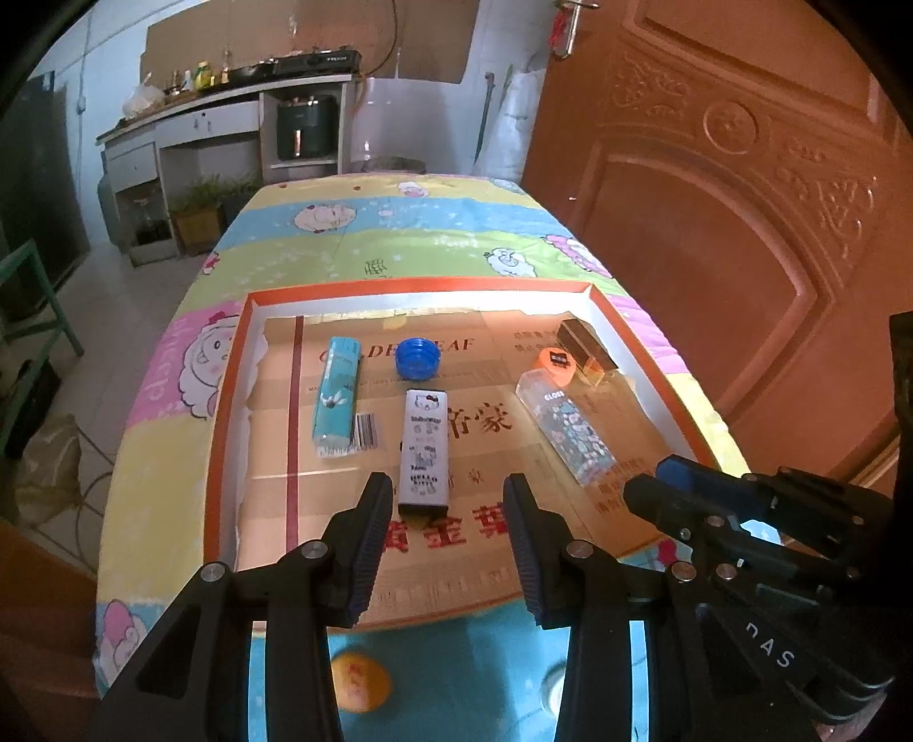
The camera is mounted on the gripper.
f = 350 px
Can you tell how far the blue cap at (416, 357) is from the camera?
23.2 centimeters
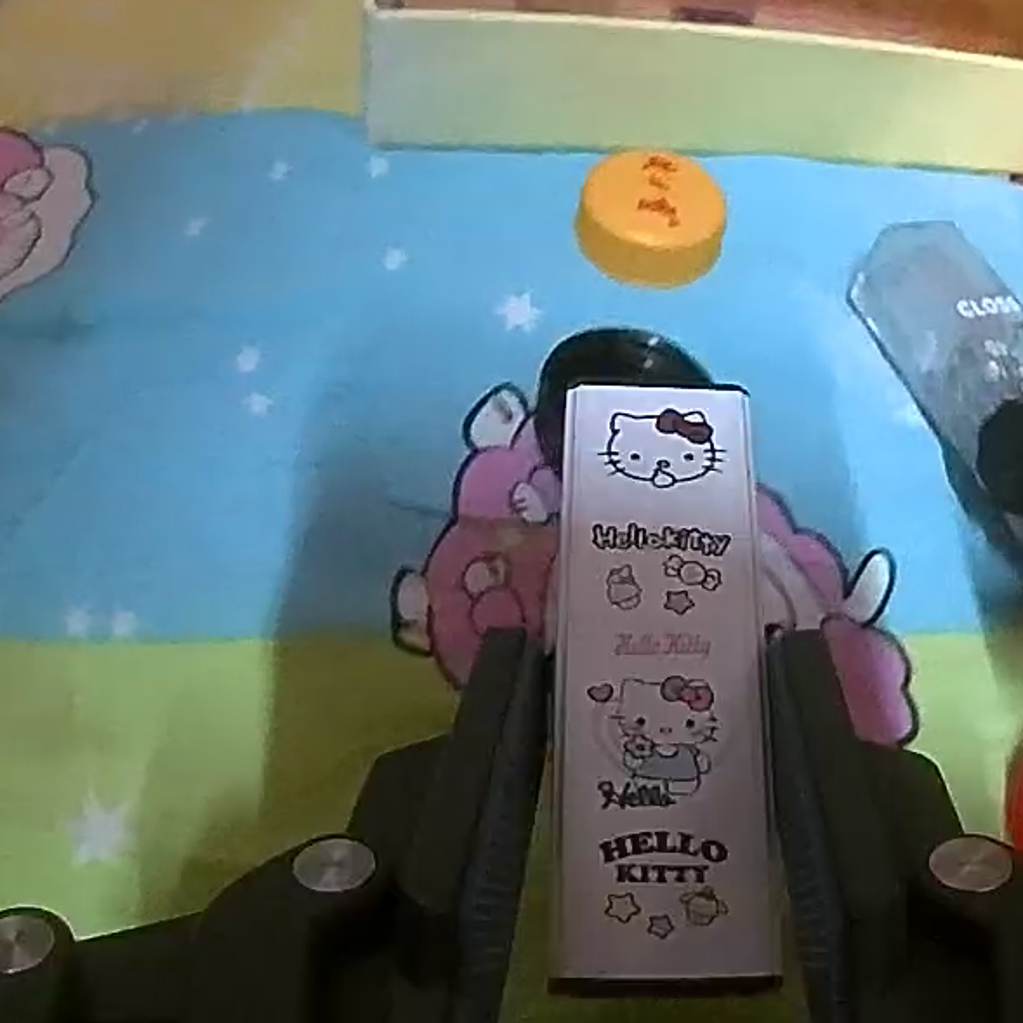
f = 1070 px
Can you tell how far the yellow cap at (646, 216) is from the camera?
20.5 centimeters
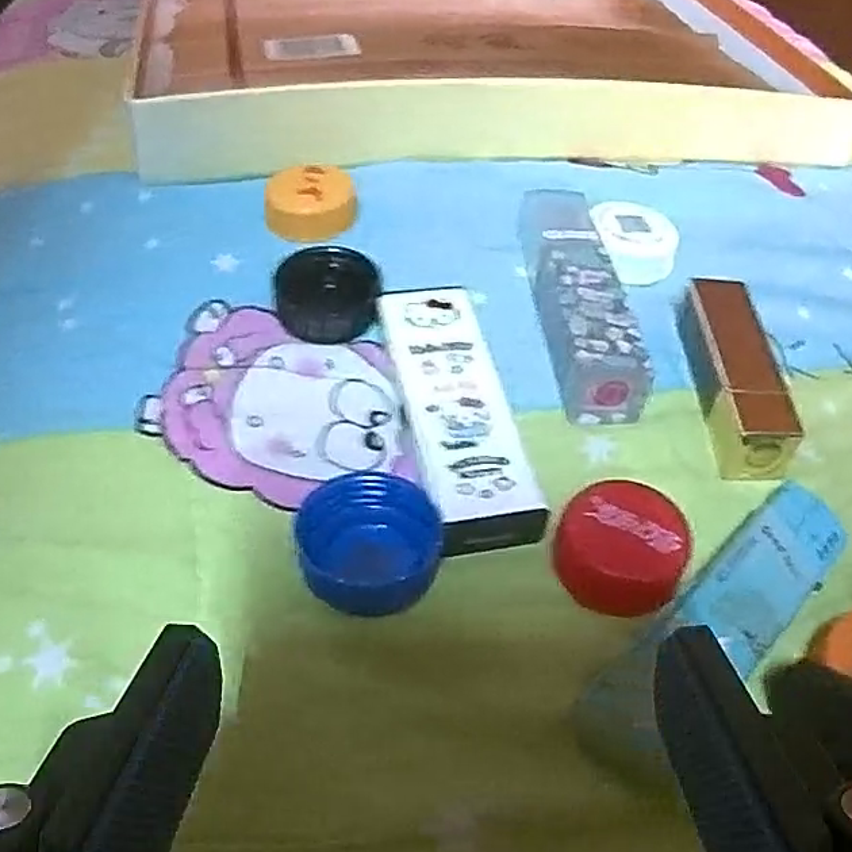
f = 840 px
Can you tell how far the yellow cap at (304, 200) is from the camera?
25.0 centimeters
